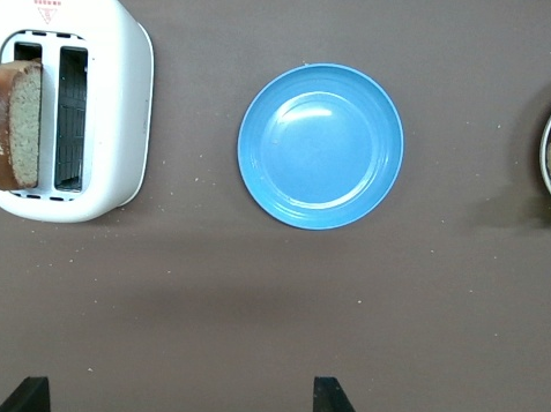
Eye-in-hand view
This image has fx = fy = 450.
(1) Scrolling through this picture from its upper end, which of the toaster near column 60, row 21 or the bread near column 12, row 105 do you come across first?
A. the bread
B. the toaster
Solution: B.
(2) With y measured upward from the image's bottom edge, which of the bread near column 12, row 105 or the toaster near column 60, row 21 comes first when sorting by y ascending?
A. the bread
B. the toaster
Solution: A.
